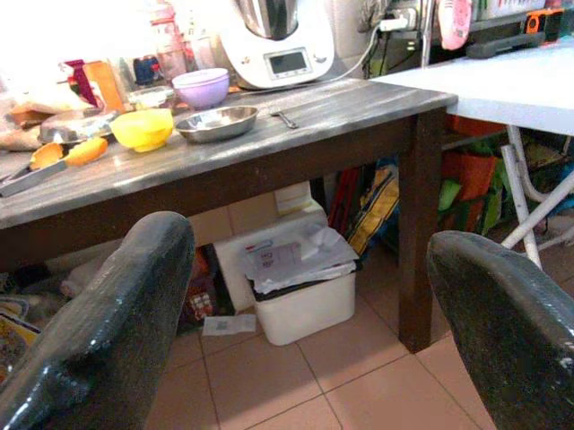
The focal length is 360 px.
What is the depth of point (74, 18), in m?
0.969
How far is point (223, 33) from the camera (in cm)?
94.0
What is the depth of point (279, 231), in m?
1.145
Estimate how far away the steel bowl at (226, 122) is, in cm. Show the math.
Actual span ≈ 13.2 cm
Endpoints: (178, 132), (256, 117)
Span in pixels = sqrt((256 - 178)^2 + (132 - 117)^2) = 79 px
Distance = focal length * actual span / span in pixels = 360 * 13.2 / 79 = 60.2 cm
